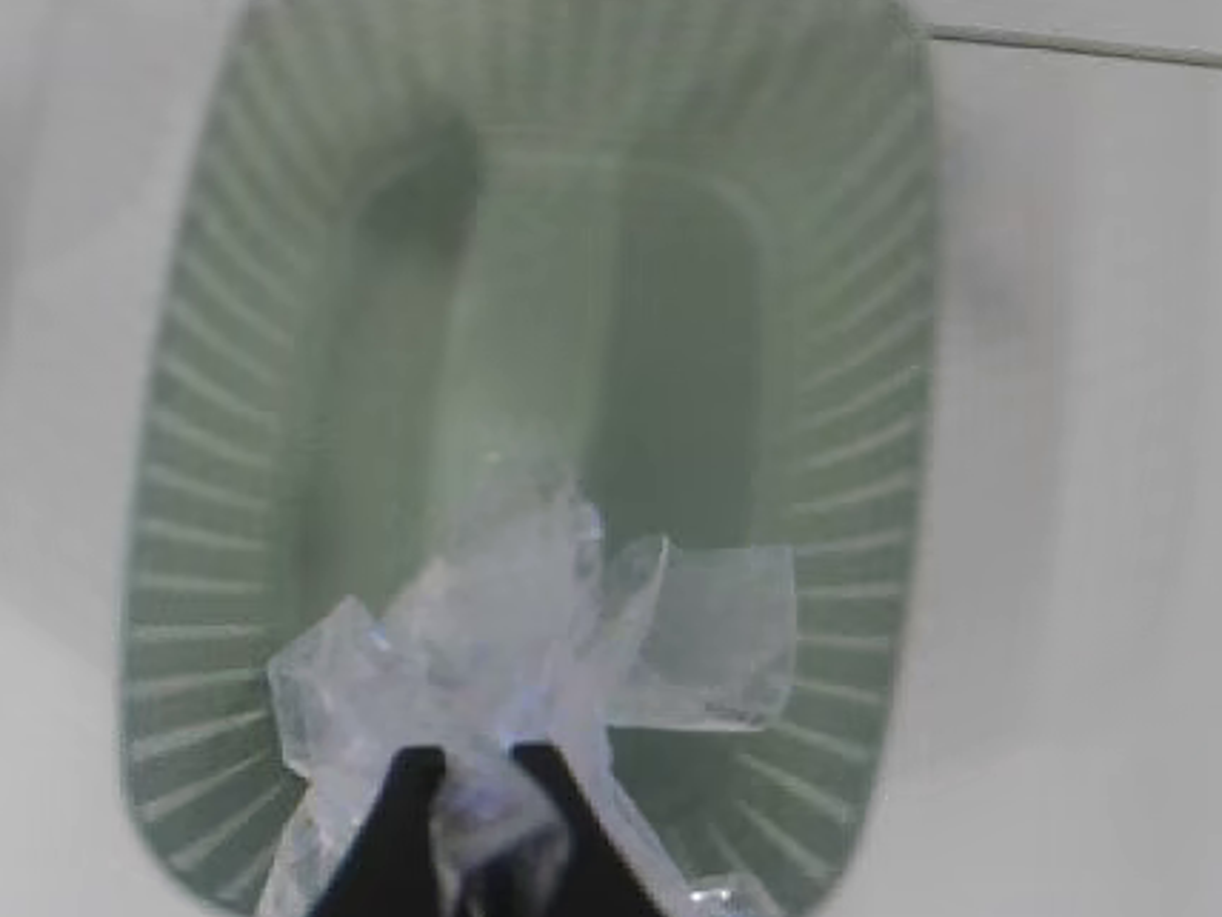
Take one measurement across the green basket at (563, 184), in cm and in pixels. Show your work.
True size ≈ 18.3 cm
Edges: (151, 375), (919, 443)
Size in pixels = sqrt((919 - 151)^2 + (443 - 375)^2) = 771 px
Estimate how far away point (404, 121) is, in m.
0.37
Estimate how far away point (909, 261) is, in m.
0.35
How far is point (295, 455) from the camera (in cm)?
36.8
